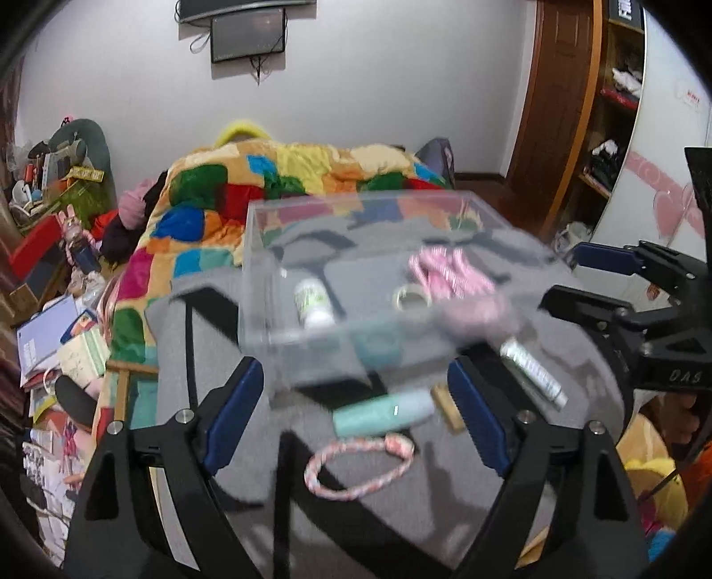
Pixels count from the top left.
farther from camera: the spot at 360,328 than the spot at 192,166?
No.

What's the spatial distance between the spot at 298,438 and the spot at 281,498, in millimeters?
~47 millimetres.

Guess how far the spot at 363,238 is from the lens. Give it in millimeters.
~302 millimetres.

Is the gap between the camera and the spot at 298,438 smaller than 90 millimetres?
No.

How far does the spot at 504,106 lie from the point of view of this shot, in millimeters?
~1665 millimetres.

what's the real distance the spot at 229,322 to the spot at 192,166
Give it in millimeters.
~582 millimetres.

closer to camera: the spot at 281,498 or the spot at 229,322?
The spot at 281,498.

